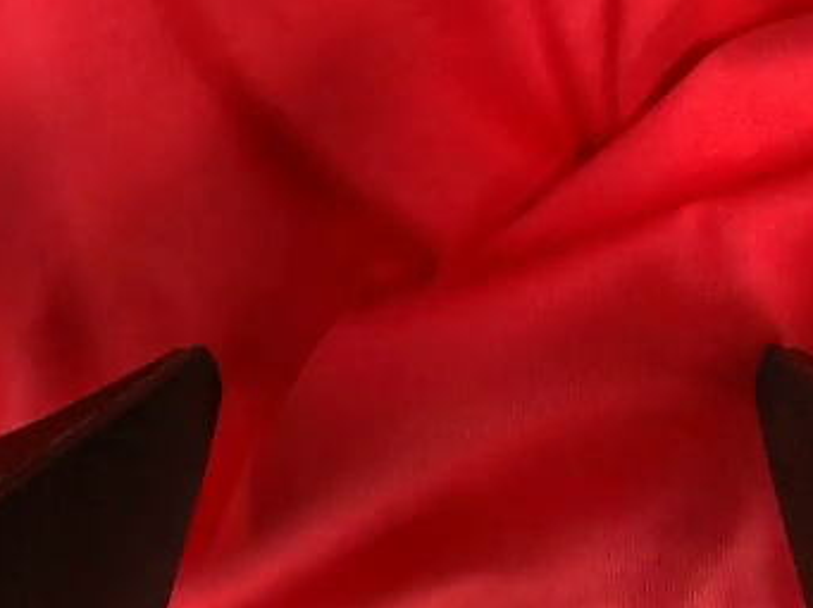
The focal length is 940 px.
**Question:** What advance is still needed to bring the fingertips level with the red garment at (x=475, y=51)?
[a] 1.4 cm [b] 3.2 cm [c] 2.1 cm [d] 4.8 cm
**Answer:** [b]

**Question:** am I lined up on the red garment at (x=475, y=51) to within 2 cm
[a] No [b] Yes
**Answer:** [a]

